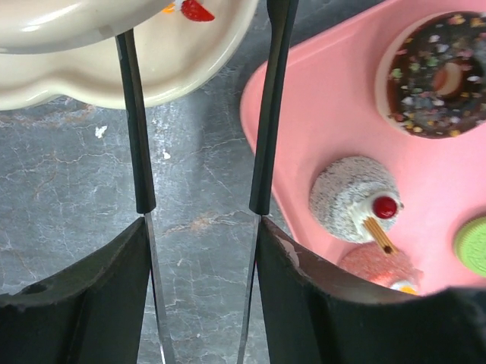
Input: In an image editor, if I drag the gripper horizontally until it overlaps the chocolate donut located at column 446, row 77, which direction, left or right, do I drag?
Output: right
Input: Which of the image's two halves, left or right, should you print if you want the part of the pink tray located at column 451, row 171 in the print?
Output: right
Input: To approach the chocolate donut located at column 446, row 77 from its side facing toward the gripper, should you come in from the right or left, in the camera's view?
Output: left
